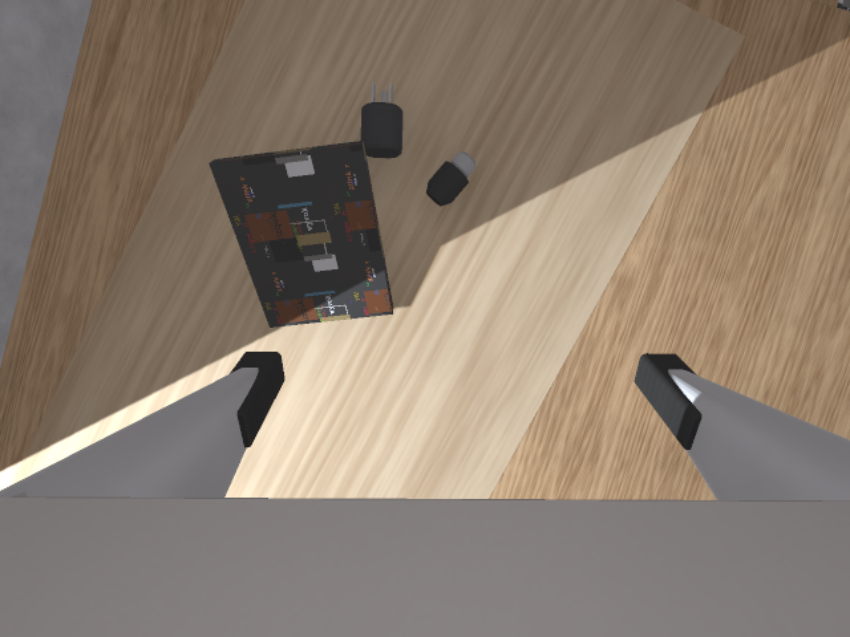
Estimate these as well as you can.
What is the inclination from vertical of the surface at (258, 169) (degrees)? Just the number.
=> 59
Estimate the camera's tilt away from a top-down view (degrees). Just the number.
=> 3
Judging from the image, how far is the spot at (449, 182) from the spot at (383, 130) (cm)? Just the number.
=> 5.9
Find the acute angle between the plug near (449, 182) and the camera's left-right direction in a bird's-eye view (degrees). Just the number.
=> 49
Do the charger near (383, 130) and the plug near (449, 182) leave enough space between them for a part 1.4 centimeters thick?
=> Yep.
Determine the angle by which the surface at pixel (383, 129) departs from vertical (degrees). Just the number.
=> 86
